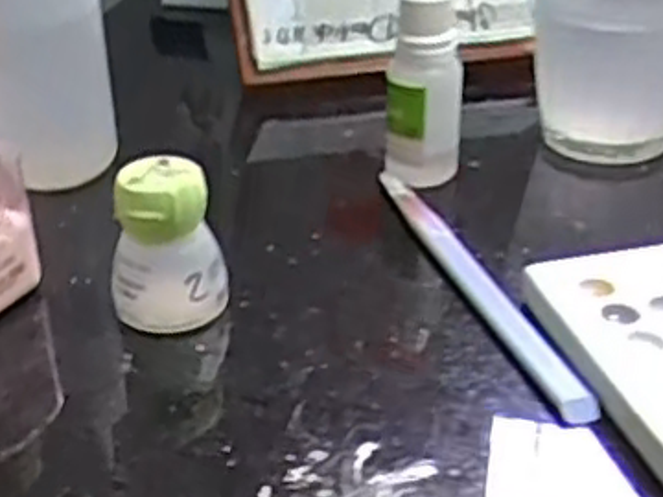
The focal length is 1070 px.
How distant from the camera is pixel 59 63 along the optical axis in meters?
0.375

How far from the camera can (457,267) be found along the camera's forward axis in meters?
0.327

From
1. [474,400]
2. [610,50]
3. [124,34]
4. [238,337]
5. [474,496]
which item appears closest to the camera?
[474,496]

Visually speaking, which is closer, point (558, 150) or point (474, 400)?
point (474, 400)

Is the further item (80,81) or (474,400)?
(80,81)

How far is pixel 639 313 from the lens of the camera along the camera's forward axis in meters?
0.292

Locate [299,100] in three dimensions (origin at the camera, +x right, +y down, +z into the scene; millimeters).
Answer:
(-14, -64, 468)

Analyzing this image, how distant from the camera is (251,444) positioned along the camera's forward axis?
0.863 ft

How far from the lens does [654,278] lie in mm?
312

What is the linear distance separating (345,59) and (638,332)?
8.84 inches

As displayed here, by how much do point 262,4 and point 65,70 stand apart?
129 mm

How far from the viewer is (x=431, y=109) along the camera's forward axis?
1.220ft

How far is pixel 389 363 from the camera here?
294mm

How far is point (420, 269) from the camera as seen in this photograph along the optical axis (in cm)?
33.0

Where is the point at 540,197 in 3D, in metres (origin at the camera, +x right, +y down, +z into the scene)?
(0.071, -0.017, 0.376)

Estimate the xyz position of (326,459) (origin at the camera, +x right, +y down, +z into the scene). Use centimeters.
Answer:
(-0.1, 5.1, 25.8)

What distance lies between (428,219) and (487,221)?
0.020 m

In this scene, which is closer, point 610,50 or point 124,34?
point 610,50

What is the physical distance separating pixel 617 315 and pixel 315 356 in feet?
0.264

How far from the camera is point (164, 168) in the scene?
30.2cm

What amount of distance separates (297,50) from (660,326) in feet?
0.760

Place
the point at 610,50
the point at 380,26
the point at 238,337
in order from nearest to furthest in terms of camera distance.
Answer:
1. the point at 238,337
2. the point at 610,50
3. the point at 380,26
